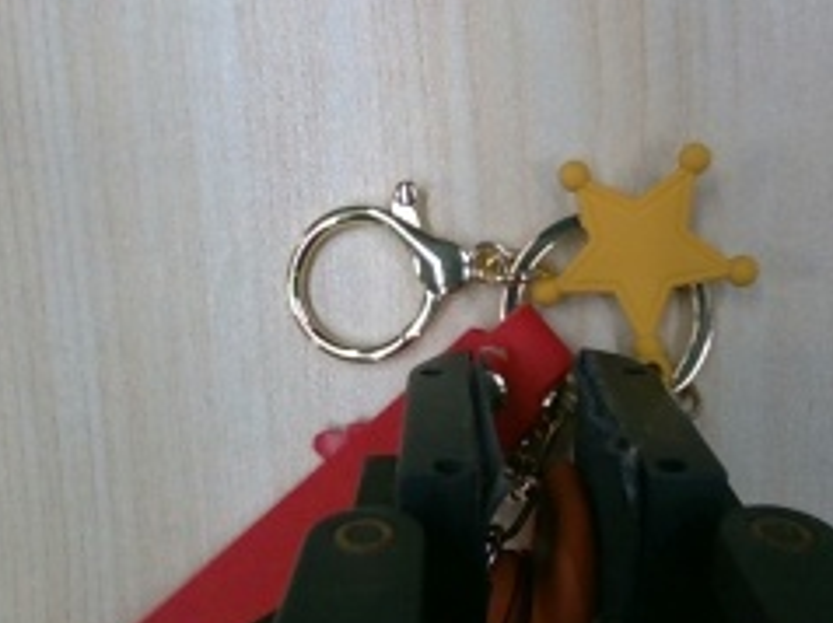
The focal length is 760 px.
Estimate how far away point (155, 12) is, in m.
0.116
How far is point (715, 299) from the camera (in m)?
0.110
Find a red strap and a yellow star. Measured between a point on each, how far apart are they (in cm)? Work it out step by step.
Red strap: pixel (232, 593), depth: about 10.1 cm
Yellow star: pixel (642, 257), depth: about 10.6 cm
Difference across the image: about 7.2 cm
Depth difference = 10.6 - 10.1 = 0.5 cm
Straight-line distance = sqrt(difference across the image^2 + depth difference^2) = sqrt(7.2^2 + 0.5^2) = 7.2 cm
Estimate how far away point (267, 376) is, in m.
0.119
